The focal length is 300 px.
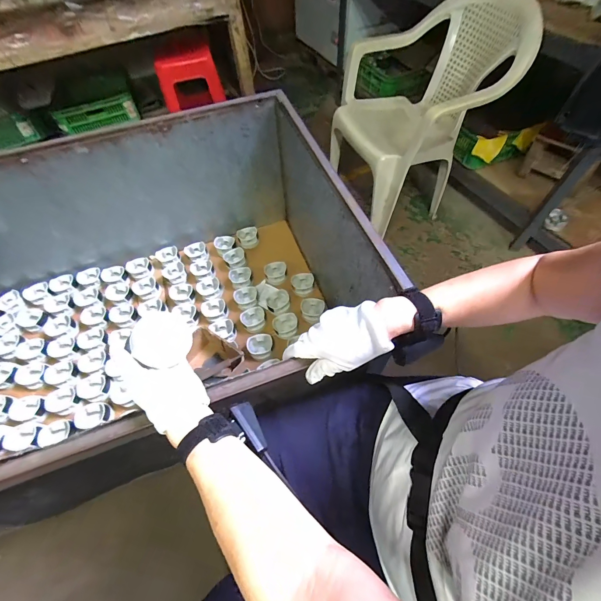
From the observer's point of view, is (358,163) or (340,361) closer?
(340,361)

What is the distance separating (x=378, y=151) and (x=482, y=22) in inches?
21.09

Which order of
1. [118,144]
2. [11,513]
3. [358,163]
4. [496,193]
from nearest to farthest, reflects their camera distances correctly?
[11,513] → [118,144] → [496,193] → [358,163]

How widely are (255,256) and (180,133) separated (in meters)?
0.480

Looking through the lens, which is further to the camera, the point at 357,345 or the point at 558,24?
the point at 558,24

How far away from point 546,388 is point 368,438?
282 millimetres

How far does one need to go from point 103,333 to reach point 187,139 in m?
0.637

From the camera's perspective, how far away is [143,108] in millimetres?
1817

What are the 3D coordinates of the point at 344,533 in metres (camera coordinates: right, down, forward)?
(0.058, 0.310, 0.404)

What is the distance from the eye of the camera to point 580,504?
0.533ft

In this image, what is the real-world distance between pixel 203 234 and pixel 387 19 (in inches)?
68.72

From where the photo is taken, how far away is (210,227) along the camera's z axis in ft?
3.787

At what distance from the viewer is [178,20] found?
4.189 feet

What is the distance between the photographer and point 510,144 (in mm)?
1362

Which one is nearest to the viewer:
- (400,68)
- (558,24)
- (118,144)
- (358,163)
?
(118,144)

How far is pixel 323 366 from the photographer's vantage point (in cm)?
42.9

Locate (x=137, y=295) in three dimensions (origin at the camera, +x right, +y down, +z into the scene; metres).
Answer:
(-0.543, -0.017, 1.012)

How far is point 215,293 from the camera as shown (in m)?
1.003

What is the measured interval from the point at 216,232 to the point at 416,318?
0.975m

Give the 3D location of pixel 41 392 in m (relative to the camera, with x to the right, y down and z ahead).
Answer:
(-0.734, 0.260, 0.860)

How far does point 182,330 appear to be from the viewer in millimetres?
938

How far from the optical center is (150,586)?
88.2 centimetres
